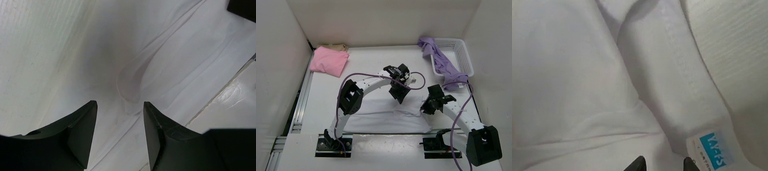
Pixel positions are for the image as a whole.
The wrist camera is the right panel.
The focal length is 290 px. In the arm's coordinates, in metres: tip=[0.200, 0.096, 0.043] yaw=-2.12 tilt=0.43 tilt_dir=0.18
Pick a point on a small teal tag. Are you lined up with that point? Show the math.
Small teal tag: at (709, 150)
Where the gripper would land: (681, 131)
Offset right in the picture ≈ 0.018 m
Offset up in the picture ≈ -0.007 m
Picture right, in the arm's axes = (cos(yaw), sin(yaw)) = (cos(-2.12), sin(-2.12)) = (-0.522, -0.853)
Picture up, in the arm's axes = (-sin(yaw), cos(yaw)) = (0.853, -0.522)
Move = offset right × picture right + offset up × picture up = 0.018 × (-0.522, -0.853) + (-0.007) × (0.853, -0.522) = (-0.015, -0.012) m
Target = tip + move = (0.200, 0.096) + (-0.015, -0.012) = (0.185, 0.084) m
Length of the move = √((-0.015)² + (-0.012)²) = 0.019 m
Lined up (within 0.02 m)? 0.019 < 0.02, so yes
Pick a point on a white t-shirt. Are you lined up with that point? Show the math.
White t-shirt: at (551, 59)
Where the gripper would land: (681, 131)
Offset right in the picture ≈ -0.079 m
Offset up in the picture ≈ 0.036 m
Picture right, in the arm's axes = (cos(yaw), sin(yaw)) = (cos(-2.12), sin(-2.12)) = (-0.522, -0.853)
Picture up, in the arm's axes = (-sin(yaw), cos(yaw)) = (0.853, -0.522)
Move = offset right × picture right + offset up × picture up = -0.079 × (-0.522, -0.853) + 0.036 × (0.853, -0.522) = (0.072, 0.049) m
Target = tip + move = (0.200, 0.096) + (0.072, 0.049) = (0.272, 0.145) m
Length of the move = √(0.072² + 0.049²) = 0.087 m
Lined up (within 0.02 m)? 0.087 ≥ 0.02, so no
